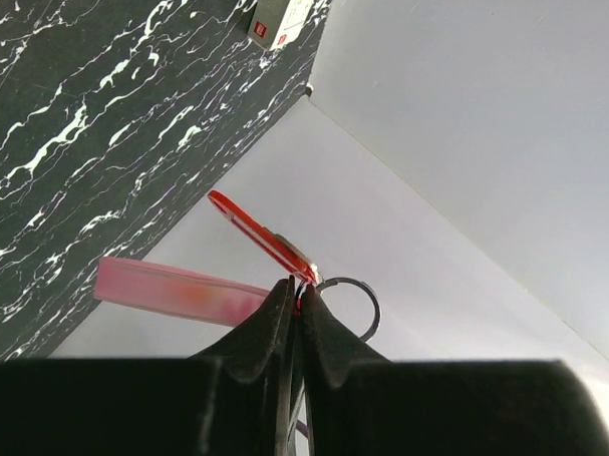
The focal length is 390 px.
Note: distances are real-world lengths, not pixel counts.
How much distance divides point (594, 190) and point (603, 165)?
0.052m

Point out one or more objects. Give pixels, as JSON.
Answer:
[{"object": "keyring", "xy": [238, 302]}, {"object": "red-headed key", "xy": [256, 235]}, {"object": "thin metal ring", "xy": [350, 281]}]

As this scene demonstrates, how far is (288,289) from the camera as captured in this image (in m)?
0.127

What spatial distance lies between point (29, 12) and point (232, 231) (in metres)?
0.555

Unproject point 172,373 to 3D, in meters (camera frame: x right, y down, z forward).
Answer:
(-0.011, 0.012, 0.032)

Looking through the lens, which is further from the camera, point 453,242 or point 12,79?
point 453,242

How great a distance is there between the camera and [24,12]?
20.3cm

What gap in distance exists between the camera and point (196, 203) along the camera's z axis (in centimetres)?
70.8

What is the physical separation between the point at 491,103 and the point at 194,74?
0.425m

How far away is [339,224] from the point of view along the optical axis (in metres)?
0.797

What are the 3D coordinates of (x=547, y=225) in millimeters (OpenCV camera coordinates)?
(421, -3, 681)

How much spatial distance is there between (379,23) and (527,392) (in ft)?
2.123

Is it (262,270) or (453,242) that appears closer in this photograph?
(262,270)

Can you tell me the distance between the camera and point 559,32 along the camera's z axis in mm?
446

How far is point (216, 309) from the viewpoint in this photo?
0.540 feet

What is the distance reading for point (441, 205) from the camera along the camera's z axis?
2.726ft

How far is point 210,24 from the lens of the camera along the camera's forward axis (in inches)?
13.82
